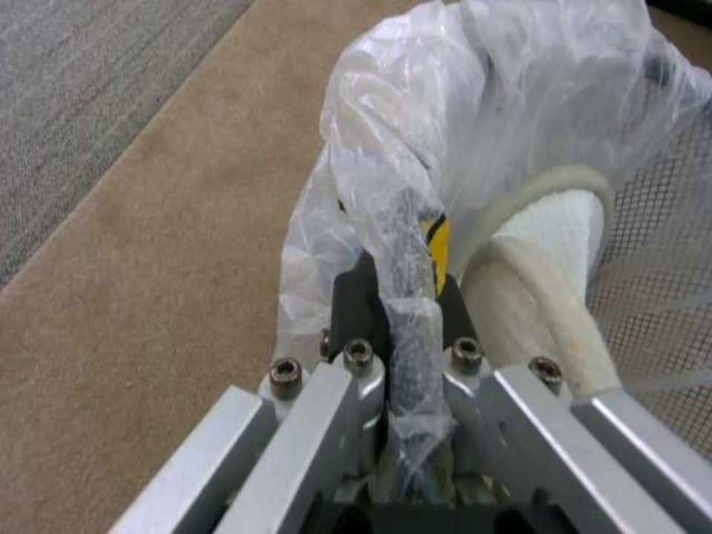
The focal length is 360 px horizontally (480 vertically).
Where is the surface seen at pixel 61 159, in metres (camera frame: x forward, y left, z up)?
(0.466, 0.389, 0.108)

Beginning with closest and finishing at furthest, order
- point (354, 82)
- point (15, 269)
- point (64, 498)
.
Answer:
point (354, 82) < point (64, 498) < point (15, 269)

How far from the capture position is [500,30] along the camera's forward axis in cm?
11.0

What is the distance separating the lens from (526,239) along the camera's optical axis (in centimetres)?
14.8

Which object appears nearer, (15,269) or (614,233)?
(614,233)

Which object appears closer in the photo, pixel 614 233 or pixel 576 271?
pixel 576 271

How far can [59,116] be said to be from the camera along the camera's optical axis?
50.0cm

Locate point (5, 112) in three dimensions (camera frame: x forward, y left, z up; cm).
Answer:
(48.5, 48.1, 16.0)

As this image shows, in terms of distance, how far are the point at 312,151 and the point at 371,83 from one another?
0.456 m

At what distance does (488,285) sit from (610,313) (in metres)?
0.097

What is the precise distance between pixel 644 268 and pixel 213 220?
430mm

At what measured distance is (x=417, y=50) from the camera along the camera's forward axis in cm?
10.2

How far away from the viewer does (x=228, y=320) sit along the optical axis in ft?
1.305

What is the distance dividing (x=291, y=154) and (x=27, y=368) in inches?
13.95

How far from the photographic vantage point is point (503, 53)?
111 mm

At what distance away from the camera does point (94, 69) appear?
0.554 meters

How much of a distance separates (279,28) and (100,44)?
301 mm

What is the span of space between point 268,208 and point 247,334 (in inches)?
5.69

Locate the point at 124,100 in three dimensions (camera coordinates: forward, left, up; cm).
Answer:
(53.3, 34.9, 18.9)

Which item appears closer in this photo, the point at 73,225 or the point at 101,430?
the point at 101,430

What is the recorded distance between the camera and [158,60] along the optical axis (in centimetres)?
58.8

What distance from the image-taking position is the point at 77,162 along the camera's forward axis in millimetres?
467

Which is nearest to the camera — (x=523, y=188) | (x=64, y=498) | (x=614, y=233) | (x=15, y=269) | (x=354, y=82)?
(x=354, y=82)
